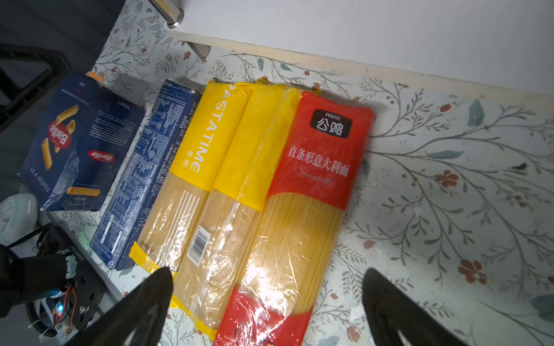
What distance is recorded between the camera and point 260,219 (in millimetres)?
212

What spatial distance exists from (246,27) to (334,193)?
200 millimetres

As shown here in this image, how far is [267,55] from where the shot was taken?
216 mm

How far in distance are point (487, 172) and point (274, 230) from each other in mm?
202

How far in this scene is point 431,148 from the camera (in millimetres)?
193

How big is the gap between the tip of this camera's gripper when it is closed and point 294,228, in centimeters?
10.4

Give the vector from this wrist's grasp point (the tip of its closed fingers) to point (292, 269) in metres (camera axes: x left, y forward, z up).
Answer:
(-0.023, 0.096, -0.041)

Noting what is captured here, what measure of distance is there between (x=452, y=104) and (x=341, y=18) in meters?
0.137

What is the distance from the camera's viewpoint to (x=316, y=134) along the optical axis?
0.200 m

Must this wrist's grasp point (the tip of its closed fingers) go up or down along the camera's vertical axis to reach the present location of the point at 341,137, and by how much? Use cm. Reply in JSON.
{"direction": "up", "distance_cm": 8.1}

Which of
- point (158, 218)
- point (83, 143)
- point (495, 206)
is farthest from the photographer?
point (83, 143)

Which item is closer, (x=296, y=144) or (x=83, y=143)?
(x=296, y=144)

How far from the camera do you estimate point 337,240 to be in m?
0.207

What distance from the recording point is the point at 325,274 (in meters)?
0.196

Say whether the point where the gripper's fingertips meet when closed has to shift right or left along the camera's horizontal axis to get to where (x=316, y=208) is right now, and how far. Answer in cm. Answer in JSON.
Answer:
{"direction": "right", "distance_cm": 4.7}

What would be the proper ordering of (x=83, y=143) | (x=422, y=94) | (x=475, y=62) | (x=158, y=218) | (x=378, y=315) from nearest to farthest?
(x=378, y=315) < (x=475, y=62) < (x=422, y=94) < (x=158, y=218) < (x=83, y=143)

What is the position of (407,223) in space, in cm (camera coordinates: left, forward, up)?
(-13.6, 18.8, -4.9)

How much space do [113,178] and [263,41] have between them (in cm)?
34.2

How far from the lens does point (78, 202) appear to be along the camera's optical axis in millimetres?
317

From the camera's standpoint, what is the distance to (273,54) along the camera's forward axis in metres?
0.212

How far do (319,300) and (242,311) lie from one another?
0.265 feet

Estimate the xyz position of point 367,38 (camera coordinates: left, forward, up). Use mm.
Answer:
(-86, 169, 107)

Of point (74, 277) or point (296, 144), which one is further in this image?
point (74, 277)

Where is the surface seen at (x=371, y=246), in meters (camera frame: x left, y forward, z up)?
(-0.104, 0.195, -0.072)

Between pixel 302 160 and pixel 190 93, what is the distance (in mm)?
195

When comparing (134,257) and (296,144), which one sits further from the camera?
(134,257)

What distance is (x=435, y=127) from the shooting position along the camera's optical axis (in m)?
0.195
